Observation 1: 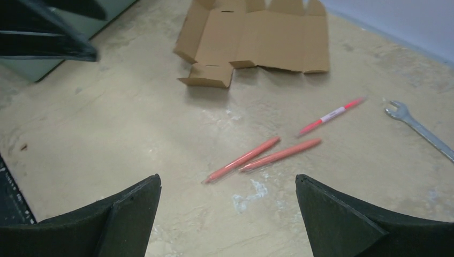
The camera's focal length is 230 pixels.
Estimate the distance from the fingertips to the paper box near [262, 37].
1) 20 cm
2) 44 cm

2

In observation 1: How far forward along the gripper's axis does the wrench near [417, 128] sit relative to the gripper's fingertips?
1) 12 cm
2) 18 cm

2

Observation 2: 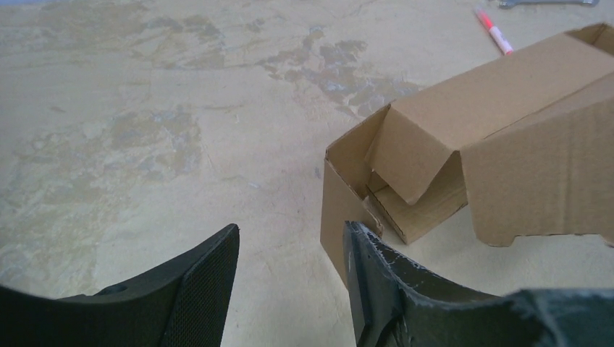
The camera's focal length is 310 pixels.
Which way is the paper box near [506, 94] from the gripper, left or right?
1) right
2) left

1

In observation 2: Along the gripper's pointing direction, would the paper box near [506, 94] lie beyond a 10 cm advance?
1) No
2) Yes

1

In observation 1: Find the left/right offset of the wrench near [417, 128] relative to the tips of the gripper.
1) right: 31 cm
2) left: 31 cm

1

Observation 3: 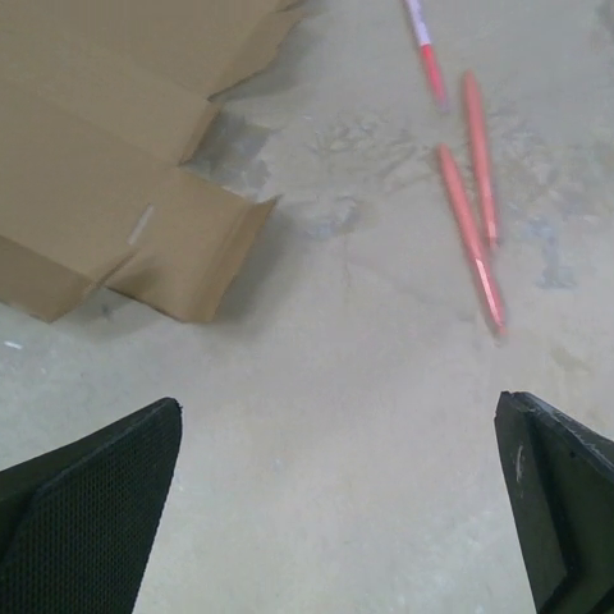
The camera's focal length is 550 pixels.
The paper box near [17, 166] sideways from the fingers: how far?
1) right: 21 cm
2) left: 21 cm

2

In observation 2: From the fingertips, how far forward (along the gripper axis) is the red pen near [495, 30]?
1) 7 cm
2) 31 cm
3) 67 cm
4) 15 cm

2

